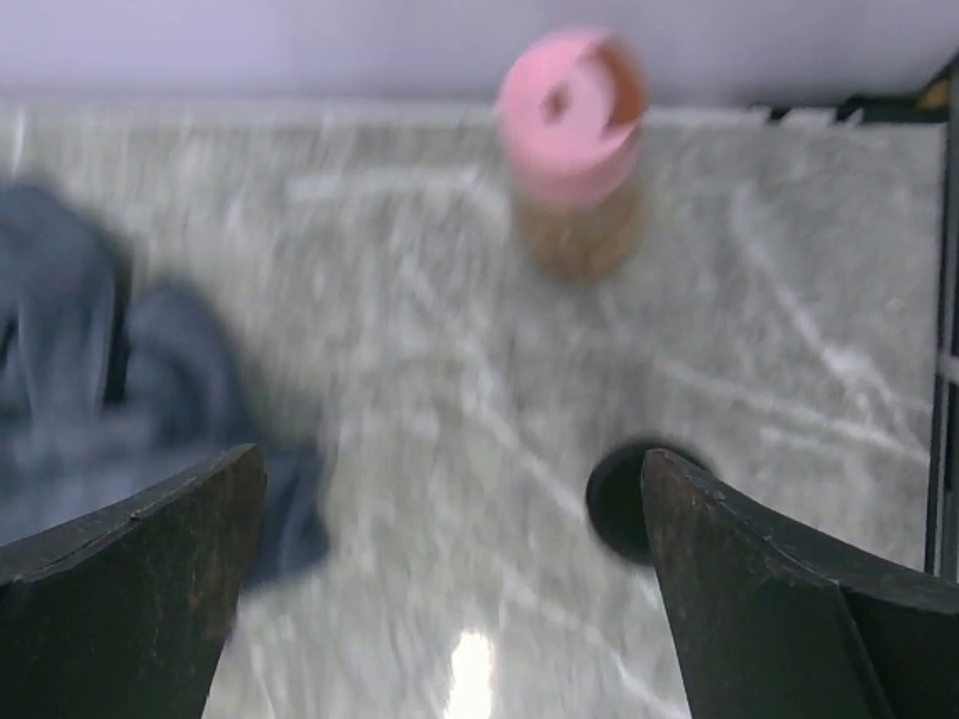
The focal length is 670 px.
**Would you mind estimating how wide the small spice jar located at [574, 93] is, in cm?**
4.4 cm.

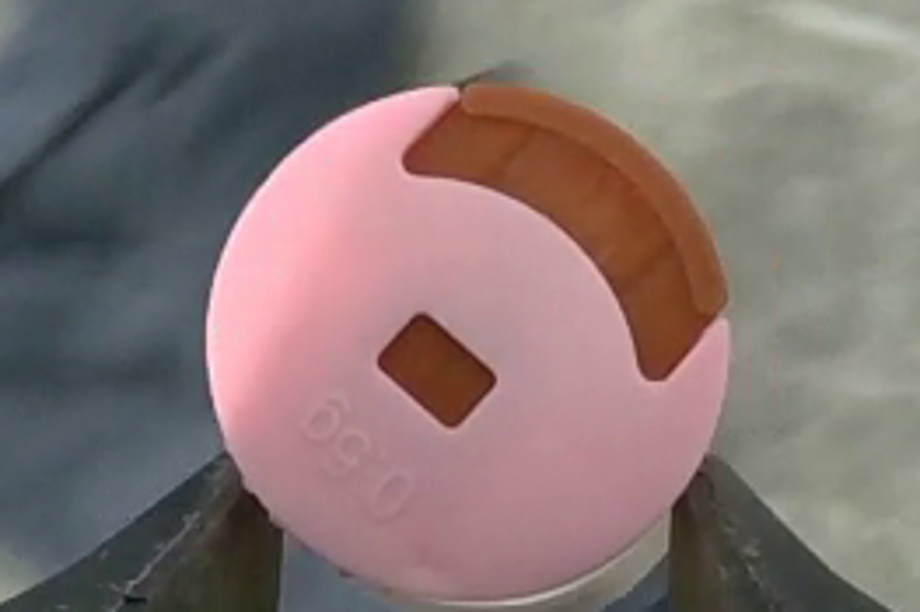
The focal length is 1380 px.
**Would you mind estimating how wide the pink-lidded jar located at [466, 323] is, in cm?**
4.5 cm.

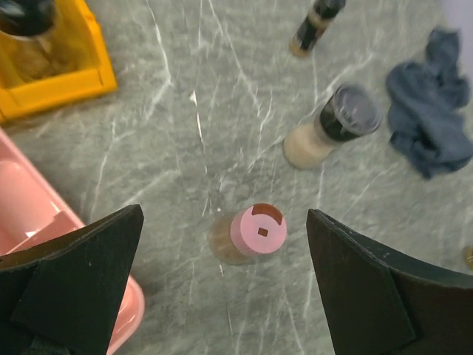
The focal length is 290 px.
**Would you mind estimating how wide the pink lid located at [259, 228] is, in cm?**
5.2 cm.

